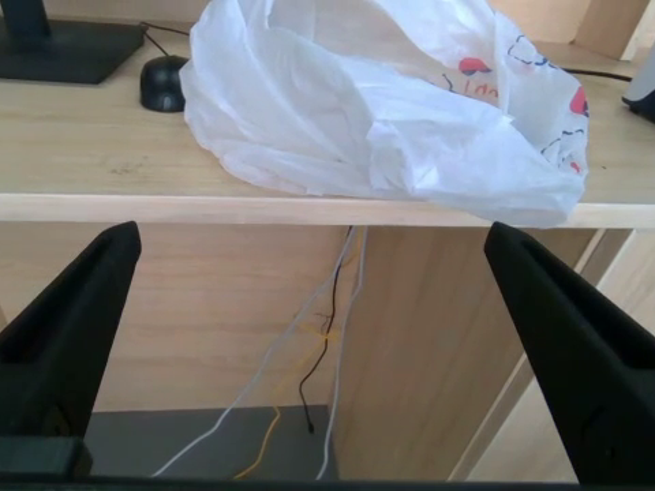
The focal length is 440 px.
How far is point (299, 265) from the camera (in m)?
0.890
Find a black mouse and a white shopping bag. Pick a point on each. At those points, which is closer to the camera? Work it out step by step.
Black mouse: at (161, 83), depth ≈ 36.1 cm
White shopping bag: at (366, 94), depth ≈ 17.4 cm
Compare the depths: 17.4 < 36.1
Closer to the camera: white shopping bag
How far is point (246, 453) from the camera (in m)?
1.070
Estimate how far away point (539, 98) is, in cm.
31.8
